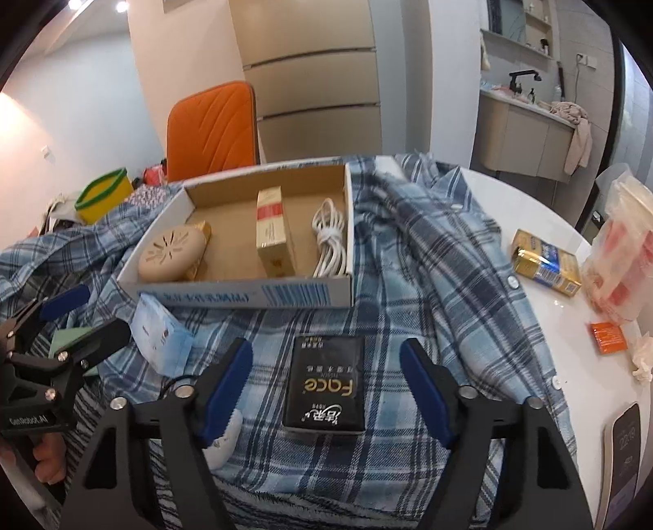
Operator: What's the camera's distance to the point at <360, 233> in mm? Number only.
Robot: 251
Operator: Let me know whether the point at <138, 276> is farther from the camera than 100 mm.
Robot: Yes
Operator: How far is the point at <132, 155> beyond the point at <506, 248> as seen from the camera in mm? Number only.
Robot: 1876
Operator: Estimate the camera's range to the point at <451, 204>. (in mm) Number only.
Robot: 242
